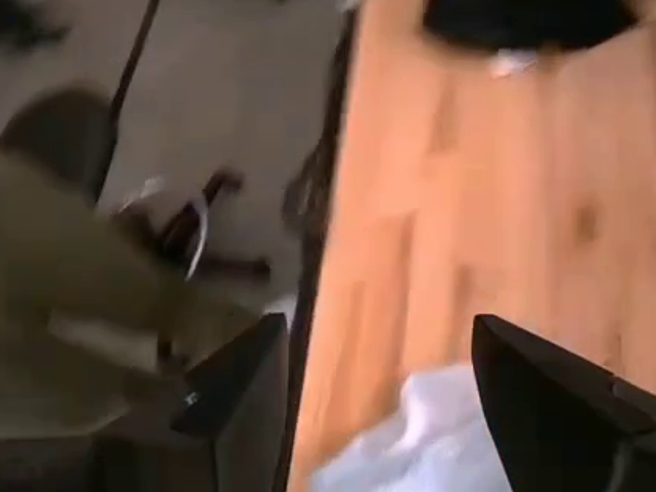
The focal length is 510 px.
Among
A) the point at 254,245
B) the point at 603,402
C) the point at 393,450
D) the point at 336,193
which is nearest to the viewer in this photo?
the point at 603,402

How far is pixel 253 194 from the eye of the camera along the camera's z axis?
72.04 inches

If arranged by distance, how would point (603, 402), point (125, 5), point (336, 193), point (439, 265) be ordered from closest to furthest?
point (603, 402) → point (439, 265) → point (336, 193) → point (125, 5)

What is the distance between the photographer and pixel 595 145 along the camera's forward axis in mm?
469

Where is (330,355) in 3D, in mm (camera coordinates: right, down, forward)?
(3, 105, 493)

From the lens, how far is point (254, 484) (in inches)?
3.05

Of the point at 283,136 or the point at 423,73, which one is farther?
the point at 283,136

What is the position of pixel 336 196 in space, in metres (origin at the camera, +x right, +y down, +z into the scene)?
(0.010, -0.054, 0.566)

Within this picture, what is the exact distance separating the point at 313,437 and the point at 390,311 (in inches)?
5.32

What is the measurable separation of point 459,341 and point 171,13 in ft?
8.491

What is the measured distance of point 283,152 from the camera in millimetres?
1854

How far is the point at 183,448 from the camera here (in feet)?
0.177

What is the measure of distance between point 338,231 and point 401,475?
0.251m

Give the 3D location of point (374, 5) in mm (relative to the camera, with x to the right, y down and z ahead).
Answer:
(61, -313, 667)

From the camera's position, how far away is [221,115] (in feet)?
6.803

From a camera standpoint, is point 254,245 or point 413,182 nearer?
point 413,182

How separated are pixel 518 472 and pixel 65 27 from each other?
348.8 cm

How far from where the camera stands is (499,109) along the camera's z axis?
1.730ft

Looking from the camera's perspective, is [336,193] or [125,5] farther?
[125,5]

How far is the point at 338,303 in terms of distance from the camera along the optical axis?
512mm

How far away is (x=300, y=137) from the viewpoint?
6.074ft

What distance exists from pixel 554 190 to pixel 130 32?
106.05 inches

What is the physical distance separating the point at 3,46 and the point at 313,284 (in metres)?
3.502
